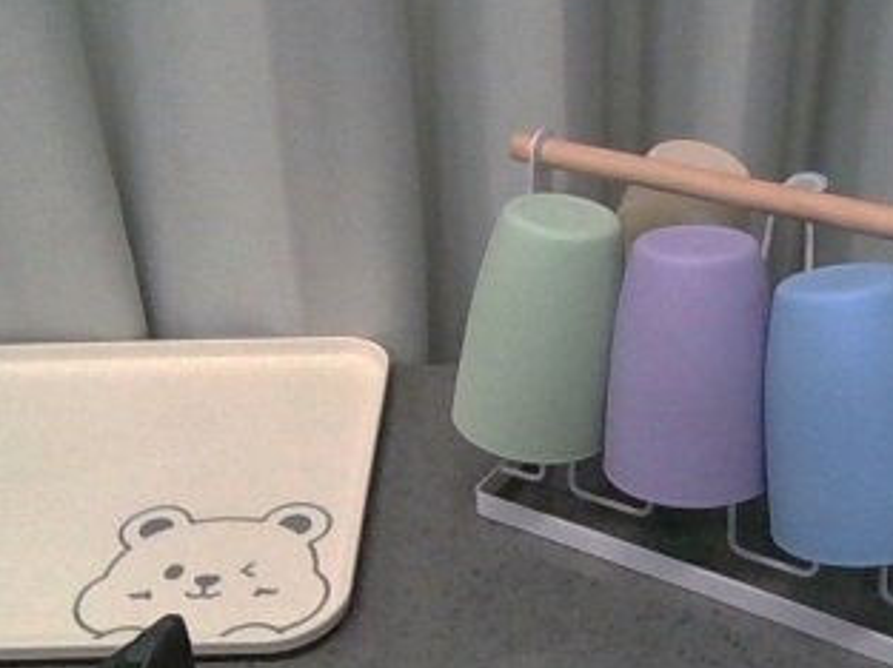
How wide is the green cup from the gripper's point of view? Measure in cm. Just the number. 6.7
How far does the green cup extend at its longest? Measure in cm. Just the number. 11.9
